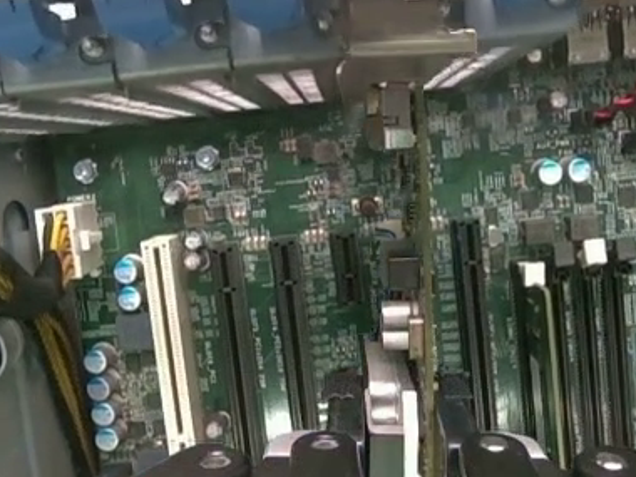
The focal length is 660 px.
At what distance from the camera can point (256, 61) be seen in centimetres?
11.4

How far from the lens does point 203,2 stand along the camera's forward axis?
111mm

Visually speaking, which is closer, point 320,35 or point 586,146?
point 320,35

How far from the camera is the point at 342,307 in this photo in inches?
8.99

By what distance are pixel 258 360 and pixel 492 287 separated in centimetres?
8.5

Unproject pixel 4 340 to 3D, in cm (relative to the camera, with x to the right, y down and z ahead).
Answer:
(-8.7, 2.8, 19.0)

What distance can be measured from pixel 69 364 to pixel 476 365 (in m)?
0.135

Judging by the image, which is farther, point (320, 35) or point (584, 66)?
point (584, 66)

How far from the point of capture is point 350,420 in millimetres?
130

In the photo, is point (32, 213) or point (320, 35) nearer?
point (320, 35)

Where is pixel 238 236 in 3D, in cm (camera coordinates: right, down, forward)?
(-2.7, -0.1, 22.7)

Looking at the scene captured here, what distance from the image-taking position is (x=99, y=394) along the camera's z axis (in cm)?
22.9

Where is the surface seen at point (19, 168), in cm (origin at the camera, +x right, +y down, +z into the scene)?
(-9.6, -2.3, 21.5)

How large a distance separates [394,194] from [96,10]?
5.14 inches

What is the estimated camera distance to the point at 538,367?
0.217m

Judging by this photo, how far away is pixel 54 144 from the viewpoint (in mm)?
225

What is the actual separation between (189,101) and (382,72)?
57 mm

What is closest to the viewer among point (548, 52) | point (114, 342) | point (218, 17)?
point (218, 17)

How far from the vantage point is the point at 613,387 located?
8.87 inches

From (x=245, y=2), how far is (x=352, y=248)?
12.6 centimetres

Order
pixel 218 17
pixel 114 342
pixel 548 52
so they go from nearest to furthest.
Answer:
pixel 218 17 → pixel 548 52 → pixel 114 342

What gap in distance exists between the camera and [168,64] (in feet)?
0.376
